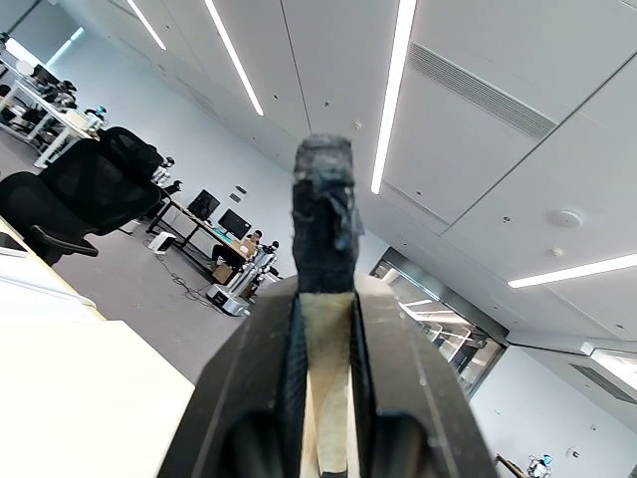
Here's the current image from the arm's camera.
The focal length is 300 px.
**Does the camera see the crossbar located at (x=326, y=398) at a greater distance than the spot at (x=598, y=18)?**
no

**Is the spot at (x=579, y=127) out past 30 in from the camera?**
yes

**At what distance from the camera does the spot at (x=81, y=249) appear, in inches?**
44.3

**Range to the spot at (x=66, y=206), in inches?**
50.0

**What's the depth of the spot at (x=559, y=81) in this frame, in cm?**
170.1

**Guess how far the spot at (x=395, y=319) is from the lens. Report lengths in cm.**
7.0

